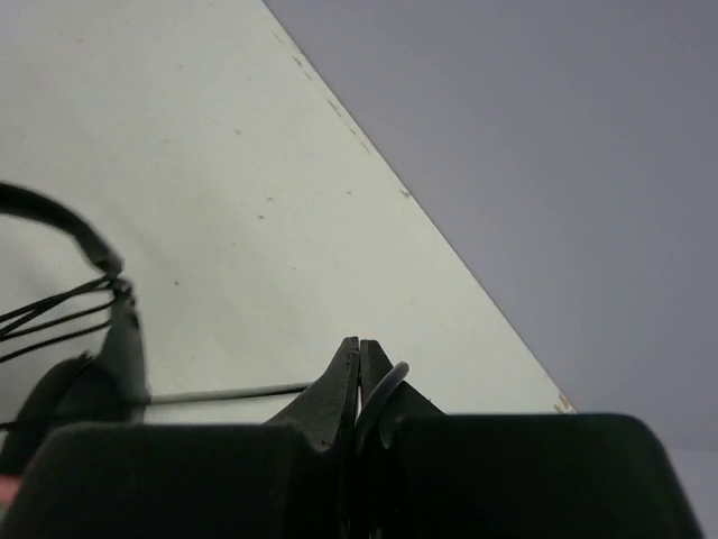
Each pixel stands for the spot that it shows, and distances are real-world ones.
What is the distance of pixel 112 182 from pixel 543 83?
0.442m

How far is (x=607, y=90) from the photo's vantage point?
0.405m

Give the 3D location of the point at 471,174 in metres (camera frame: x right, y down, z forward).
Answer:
(0.134, -0.122, 0.550)

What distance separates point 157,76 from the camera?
49.2 cm

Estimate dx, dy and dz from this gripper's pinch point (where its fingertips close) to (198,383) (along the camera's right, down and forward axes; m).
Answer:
(-0.160, 0.085, 0.280)

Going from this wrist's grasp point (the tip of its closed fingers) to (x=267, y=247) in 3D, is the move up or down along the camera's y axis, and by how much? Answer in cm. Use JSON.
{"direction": "up", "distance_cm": 5.2}

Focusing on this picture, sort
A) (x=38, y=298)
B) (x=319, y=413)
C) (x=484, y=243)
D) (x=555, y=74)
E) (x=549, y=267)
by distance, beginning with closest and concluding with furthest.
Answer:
1. (x=319, y=413)
2. (x=38, y=298)
3. (x=555, y=74)
4. (x=549, y=267)
5. (x=484, y=243)

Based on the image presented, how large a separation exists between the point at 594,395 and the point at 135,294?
617 millimetres

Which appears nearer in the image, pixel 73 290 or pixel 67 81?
pixel 73 290

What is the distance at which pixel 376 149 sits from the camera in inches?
24.36

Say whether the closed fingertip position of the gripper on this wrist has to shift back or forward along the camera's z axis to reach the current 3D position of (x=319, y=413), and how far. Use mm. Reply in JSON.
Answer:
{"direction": "back", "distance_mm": 67}

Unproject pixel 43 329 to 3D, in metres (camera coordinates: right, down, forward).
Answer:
(-0.280, 0.049, 0.380)

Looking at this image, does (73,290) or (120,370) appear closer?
(120,370)

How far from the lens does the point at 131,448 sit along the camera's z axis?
1.29 inches

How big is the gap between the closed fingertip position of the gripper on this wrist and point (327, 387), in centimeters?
5.3

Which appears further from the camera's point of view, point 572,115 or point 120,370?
point 572,115

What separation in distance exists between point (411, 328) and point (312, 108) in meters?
0.318

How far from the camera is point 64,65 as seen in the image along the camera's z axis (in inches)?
17.60

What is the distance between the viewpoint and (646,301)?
502 mm

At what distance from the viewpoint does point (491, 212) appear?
1.852 feet

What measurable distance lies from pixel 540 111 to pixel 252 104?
33.4 cm

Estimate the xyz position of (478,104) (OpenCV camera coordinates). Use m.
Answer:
(0.127, -0.187, 0.490)

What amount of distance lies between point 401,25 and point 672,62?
27.2 cm

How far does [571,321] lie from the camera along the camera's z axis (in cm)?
58.5

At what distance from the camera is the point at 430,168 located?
1.920 feet

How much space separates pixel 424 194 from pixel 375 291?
0.161 metres

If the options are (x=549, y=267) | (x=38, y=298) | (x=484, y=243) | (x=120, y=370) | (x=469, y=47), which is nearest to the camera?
(x=120, y=370)
